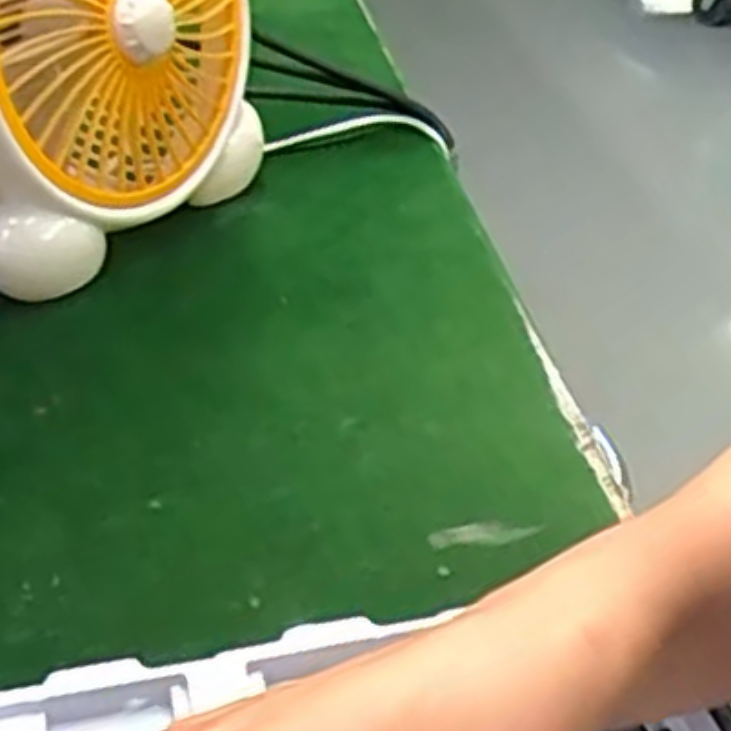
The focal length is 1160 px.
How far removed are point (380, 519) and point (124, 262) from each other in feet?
0.843

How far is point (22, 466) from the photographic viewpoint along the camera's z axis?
1.573 ft

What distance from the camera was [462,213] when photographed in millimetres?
676

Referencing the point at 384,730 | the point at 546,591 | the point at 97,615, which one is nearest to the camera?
the point at 384,730

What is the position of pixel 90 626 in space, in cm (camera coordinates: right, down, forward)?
(-9.5, 8.9, 39.9)

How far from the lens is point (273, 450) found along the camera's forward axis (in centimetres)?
48.3

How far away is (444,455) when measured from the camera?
1.578 feet

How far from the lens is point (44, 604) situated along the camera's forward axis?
410 millimetres

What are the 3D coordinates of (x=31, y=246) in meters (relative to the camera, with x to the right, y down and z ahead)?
(-0.172, -0.062, 0.591)

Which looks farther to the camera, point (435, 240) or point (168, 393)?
point (435, 240)

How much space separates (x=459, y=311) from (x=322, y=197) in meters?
0.166

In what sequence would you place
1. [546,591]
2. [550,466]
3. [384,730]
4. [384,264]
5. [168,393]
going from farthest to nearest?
[384,264], [168,393], [550,466], [546,591], [384,730]

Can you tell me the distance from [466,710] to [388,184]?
51.3 cm

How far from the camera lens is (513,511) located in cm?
44.5

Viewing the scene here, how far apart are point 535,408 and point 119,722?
22.7 cm

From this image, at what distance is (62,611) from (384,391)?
17.8 cm

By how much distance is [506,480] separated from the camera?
0.462m

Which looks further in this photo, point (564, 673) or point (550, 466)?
point (550, 466)

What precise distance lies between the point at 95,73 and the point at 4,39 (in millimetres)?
52

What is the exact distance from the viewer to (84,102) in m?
0.573

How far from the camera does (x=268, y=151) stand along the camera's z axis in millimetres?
750

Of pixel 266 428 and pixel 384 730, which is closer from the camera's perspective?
pixel 384 730

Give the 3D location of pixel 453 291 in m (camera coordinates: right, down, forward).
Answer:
(0.046, -0.039, 0.603)
